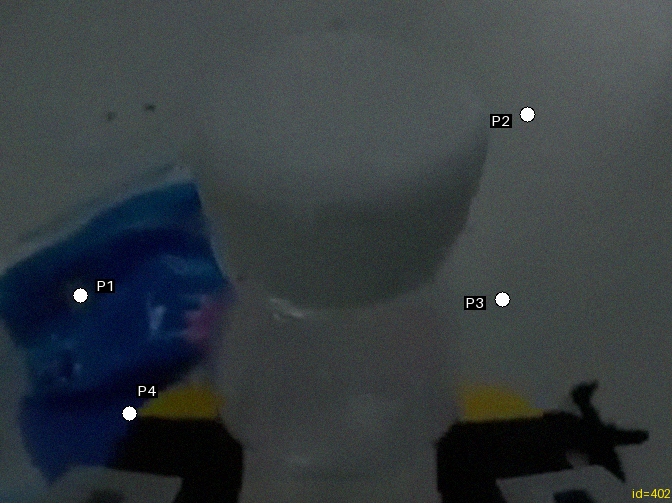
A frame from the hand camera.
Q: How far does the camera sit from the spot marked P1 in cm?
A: 16.8
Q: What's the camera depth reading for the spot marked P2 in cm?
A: 32.2
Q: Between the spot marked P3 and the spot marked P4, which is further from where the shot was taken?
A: spot marked P3
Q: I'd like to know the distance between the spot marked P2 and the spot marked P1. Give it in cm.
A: 36.7
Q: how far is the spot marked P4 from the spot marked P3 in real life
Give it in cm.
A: 21.9
